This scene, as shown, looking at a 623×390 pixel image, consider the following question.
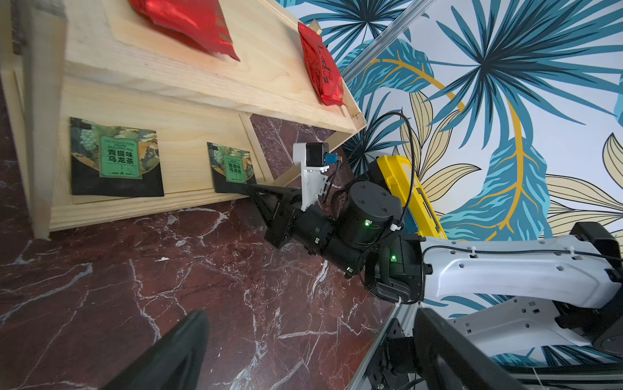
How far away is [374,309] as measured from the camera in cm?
55.3

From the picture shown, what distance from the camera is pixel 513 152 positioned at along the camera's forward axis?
1.933 feet

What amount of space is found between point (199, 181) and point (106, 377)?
21.5cm

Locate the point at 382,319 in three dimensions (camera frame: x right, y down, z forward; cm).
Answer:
(18.3, 30.2, 56.0)

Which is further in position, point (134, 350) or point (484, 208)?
point (484, 208)

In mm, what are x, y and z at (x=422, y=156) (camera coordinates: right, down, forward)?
(369, -116, 718)

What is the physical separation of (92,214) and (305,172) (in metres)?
0.23

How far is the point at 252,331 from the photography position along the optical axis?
313mm

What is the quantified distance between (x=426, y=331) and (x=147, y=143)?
0.35 m

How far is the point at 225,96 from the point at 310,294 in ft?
1.21

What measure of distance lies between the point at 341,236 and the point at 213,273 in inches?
7.33

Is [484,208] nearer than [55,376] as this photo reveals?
No

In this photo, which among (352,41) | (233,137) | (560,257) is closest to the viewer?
(560,257)

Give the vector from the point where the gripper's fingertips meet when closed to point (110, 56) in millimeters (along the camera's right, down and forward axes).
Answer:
(-94, -111, 6)

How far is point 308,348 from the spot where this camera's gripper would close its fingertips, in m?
0.33

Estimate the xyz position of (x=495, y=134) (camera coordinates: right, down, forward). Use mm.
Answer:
(517, -157, 608)

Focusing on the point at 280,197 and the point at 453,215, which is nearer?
the point at 280,197

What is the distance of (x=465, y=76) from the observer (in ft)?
2.09

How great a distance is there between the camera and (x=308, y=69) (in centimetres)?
28.0

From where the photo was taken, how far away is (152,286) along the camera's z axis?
9.89 inches

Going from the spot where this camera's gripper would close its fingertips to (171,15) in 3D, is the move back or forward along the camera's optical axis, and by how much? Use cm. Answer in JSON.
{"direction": "forward", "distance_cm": 2.6}

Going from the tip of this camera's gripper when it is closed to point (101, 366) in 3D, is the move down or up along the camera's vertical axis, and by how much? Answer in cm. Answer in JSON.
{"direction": "down", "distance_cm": 9.8}

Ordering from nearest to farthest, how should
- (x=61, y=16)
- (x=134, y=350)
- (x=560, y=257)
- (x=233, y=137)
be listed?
(x=61, y=16)
(x=134, y=350)
(x=560, y=257)
(x=233, y=137)

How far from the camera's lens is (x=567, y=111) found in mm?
529

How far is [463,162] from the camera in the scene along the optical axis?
65.5cm

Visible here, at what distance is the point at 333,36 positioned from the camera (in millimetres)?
668

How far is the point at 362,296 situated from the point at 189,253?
1.357 ft
